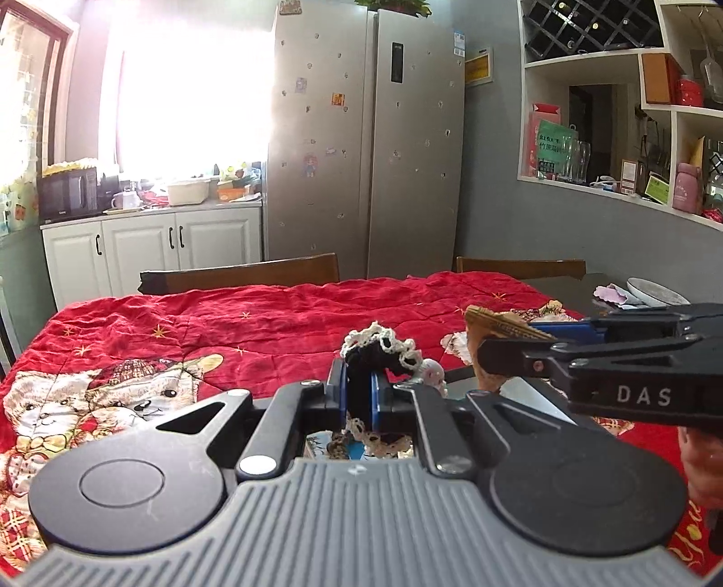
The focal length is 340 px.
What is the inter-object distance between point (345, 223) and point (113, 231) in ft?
4.046

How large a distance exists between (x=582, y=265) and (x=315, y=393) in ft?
3.494

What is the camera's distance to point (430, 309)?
54.6cm

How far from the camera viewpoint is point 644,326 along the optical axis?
13.0cm

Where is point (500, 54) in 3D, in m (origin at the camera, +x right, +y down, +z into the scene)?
(0.670, -1.097, 1.201)

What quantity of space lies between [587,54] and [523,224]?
76.7 centimetres

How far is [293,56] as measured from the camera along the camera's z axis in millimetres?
1122

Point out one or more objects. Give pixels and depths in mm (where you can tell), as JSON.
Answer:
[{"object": "red quilt", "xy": [280, 316], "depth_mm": 485}, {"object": "black microwave", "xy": [68, 192]}, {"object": "white cabinet", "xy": [153, 249], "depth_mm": 1517}, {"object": "silver two-door fridge", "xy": [366, 149], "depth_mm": 1359}, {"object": "white wall shelf", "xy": [633, 135]}, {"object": "pale dish", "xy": [654, 291]}]

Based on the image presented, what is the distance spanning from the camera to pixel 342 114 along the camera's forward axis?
4.179ft

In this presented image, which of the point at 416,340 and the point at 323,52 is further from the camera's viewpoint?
the point at 323,52

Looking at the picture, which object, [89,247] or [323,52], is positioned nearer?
[323,52]

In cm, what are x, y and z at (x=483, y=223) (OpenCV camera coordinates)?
(59.3, -30.2, 150.6)

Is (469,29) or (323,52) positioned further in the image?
(469,29)

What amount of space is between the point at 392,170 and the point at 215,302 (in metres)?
1.125

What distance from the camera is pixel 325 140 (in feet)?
4.243

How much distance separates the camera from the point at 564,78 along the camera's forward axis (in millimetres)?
1050

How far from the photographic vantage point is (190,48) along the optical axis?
1.558m

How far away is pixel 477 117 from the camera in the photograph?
4.710ft
